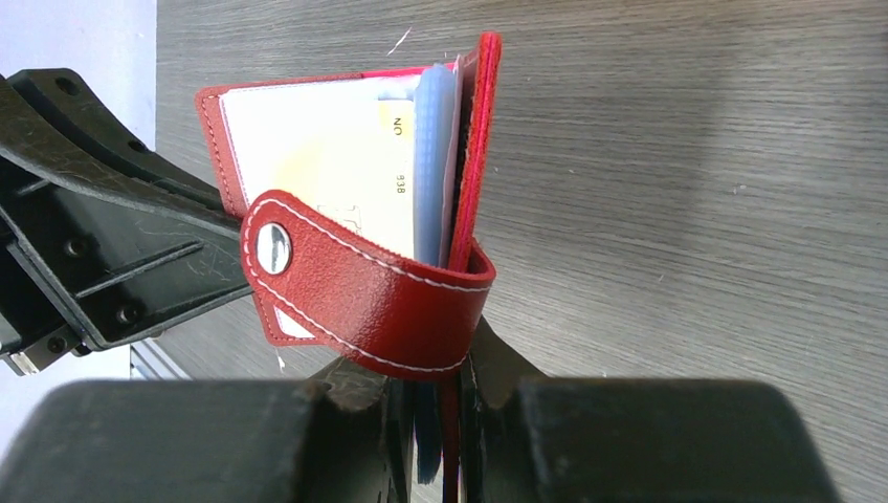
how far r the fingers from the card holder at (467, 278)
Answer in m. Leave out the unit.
0.074

